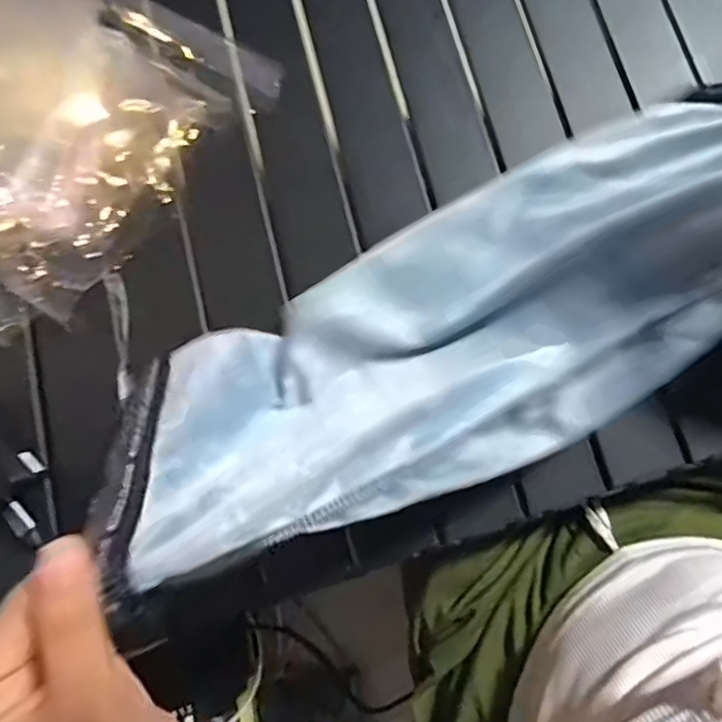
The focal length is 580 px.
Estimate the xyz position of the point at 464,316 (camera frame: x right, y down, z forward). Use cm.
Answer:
(6.7, -2.9, 36.5)

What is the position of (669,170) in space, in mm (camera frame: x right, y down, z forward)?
(184, -113, 313)

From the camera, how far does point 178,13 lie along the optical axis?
0.45m

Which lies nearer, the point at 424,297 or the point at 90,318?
the point at 424,297

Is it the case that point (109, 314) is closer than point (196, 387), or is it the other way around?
point (196, 387)

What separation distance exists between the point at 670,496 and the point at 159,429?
0.36m

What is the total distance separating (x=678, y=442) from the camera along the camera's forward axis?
385 mm

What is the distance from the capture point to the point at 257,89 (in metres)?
0.44

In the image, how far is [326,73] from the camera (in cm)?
44.0

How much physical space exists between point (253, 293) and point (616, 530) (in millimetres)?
310

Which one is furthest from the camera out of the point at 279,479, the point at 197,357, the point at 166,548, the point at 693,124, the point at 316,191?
the point at 316,191

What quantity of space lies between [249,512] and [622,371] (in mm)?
197

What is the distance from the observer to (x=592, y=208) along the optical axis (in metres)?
0.35

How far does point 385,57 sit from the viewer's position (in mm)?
438

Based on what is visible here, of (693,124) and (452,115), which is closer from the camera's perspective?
(693,124)

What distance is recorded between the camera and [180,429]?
0.32 metres

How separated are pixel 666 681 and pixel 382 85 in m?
0.42

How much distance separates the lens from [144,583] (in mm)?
237

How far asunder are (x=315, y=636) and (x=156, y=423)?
1.959 ft

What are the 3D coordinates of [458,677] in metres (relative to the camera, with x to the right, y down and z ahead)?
(0.072, 0.217, 0.438)

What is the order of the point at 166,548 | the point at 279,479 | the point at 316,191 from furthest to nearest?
the point at 316,191 > the point at 279,479 > the point at 166,548

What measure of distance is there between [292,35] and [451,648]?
0.48 metres

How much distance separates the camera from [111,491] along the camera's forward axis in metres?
0.28
